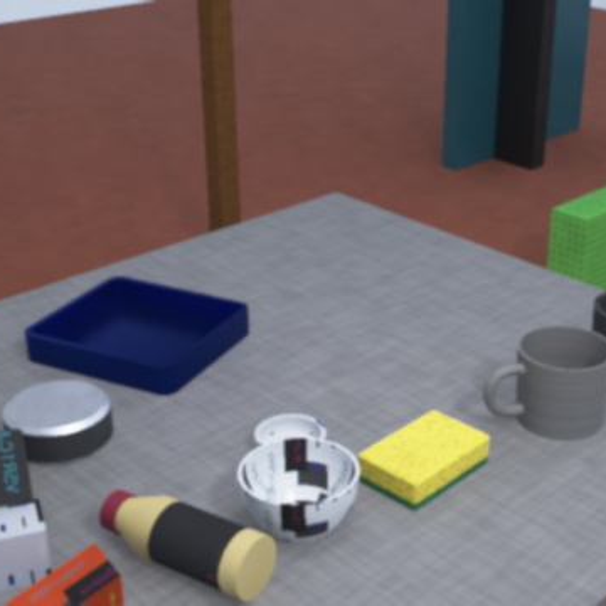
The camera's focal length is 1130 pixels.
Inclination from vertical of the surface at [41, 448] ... 0°
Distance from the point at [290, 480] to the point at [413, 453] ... 10 centimetres
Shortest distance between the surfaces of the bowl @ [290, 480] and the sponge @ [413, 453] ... 3 centimetres
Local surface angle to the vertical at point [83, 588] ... 72°
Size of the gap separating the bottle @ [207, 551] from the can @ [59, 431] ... 10 centimetres
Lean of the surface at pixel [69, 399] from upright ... 90°
